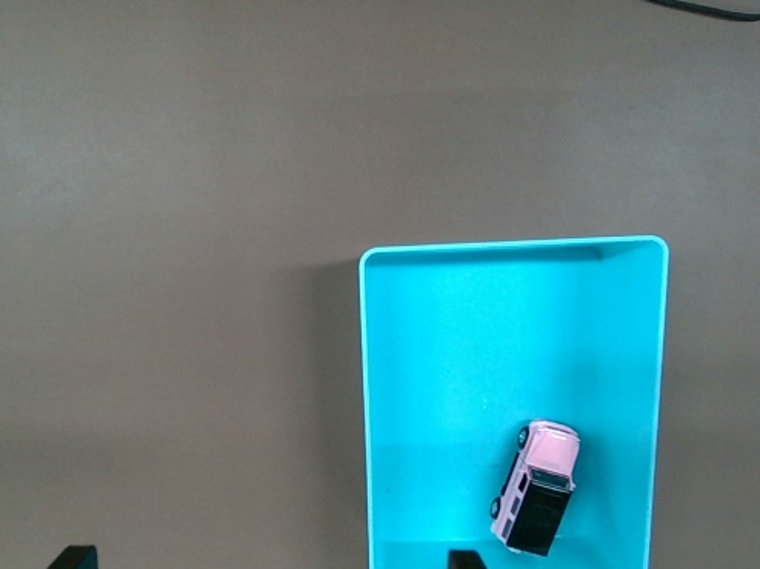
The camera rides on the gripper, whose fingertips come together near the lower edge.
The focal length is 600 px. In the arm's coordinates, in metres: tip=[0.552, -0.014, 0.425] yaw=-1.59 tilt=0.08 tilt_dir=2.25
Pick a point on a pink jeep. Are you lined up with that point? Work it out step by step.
Pink jeep: at (526, 512)
Spot straight below the gripper: (328, 336)
Offset right in the image ≈ 0.184 m
Offset up in the image ≈ -0.159 m
Image right, in the arm's axes = (cos(yaw), sin(yaw)) = (cos(-1.59), sin(-1.59)) = (-0.019, -1.000)
Image up, in the arm's axes = (-sin(yaw), cos(yaw)) = (1.000, -0.019)
Move = offset right × image right + offset up × image up = 0.184 × (-0.019, -1.000) + (-0.159) × (1.000, -0.019) = (-0.162, -0.181) m
Target = tip + move = (0.552, -0.014) + (-0.162, -0.181) = (0.390, -0.195) m
Length of the move = √((-0.162)² + (-0.181)²) = 0.243 m
Lined up (within 0.02 m)? 0.243 ≥ 0.02, so no
